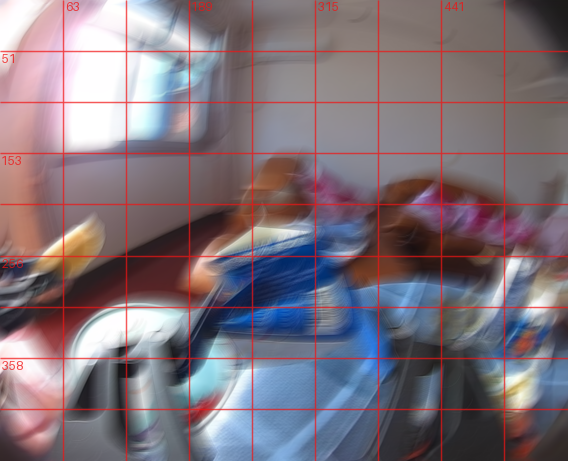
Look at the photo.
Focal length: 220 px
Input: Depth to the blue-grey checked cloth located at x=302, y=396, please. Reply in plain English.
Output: About 152 millimetres from the camera.
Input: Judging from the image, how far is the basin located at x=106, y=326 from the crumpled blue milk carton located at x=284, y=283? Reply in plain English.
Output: approx 293 millimetres
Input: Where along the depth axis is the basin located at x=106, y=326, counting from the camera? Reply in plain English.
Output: Somewhere near 218 millimetres.
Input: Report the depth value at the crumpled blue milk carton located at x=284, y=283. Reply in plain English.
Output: 119 millimetres or so.
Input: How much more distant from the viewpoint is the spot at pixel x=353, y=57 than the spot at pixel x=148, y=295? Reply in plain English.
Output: The gap is 772 millimetres.
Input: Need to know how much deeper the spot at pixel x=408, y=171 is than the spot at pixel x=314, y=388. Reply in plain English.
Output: My estimate is 2040 millimetres.
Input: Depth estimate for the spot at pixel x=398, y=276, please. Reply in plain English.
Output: It's 793 millimetres away.
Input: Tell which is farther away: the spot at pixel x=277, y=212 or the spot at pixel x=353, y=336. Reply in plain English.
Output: The spot at pixel x=277, y=212, I'd say.
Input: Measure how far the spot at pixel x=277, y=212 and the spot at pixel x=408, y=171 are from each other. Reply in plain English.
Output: It's about 1922 millimetres.
